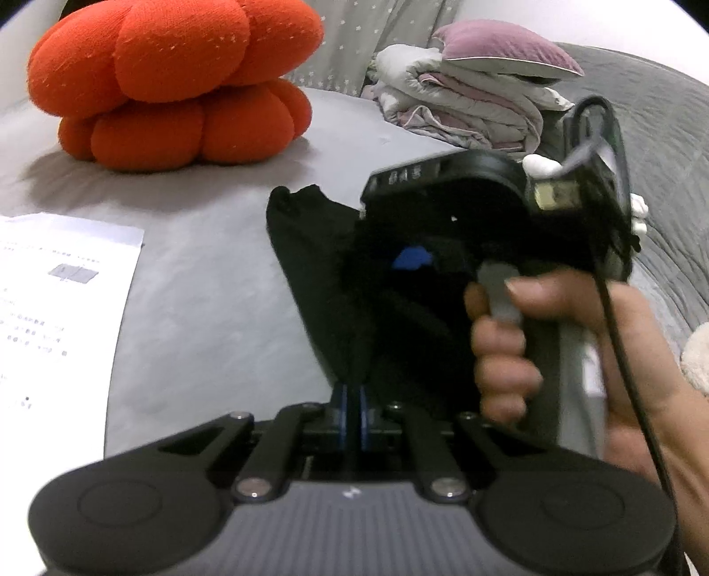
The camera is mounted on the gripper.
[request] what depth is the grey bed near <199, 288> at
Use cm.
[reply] Approximately 18.6 cm
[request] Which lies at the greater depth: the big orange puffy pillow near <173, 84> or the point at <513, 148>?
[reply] The point at <513, 148>
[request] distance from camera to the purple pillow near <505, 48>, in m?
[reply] Approximately 0.577 m
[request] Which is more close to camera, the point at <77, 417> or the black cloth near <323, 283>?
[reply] The point at <77, 417>
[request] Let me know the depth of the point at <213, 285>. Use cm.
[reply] Approximately 19.1 cm
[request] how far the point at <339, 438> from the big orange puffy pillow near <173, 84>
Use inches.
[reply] Approximately 11.3 in
